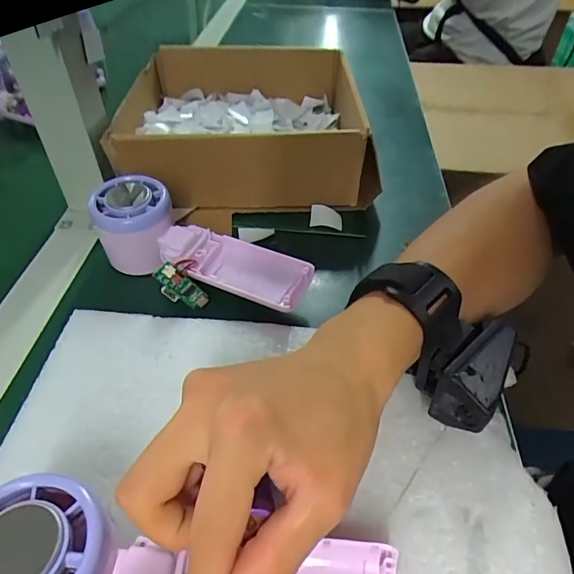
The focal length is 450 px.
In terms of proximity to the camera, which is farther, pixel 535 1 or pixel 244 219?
pixel 535 1

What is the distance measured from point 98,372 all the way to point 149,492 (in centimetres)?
12.8

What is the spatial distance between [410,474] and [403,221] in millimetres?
228

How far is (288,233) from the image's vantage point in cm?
38.1

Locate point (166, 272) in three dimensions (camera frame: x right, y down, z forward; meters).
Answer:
(-0.079, -0.010, 0.296)

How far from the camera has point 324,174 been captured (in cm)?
37.4

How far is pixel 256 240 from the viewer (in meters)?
0.373

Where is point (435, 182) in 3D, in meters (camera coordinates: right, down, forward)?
(0.144, -0.101, 0.436)

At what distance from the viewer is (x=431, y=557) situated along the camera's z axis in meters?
0.202

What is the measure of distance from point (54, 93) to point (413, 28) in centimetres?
114.1

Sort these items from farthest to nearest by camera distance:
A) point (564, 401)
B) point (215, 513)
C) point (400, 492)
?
1. point (564, 401)
2. point (400, 492)
3. point (215, 513)

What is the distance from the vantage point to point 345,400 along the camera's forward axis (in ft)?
0.604

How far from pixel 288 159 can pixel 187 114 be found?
0.174 metres

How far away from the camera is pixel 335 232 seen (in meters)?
0.380

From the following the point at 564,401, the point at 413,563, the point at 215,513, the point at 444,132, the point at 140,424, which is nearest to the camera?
the point at 215,513

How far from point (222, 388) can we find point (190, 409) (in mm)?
15

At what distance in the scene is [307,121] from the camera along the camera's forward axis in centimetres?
49.7

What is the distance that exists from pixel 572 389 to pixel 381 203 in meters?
0.803

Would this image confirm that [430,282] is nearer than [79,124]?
Yes

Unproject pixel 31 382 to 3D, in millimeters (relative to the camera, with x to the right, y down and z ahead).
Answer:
(-152, 57, 267)

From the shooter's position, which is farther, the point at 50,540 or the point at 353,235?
the point at 353,235

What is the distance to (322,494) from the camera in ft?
0.545

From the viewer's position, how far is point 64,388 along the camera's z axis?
10.25 inches
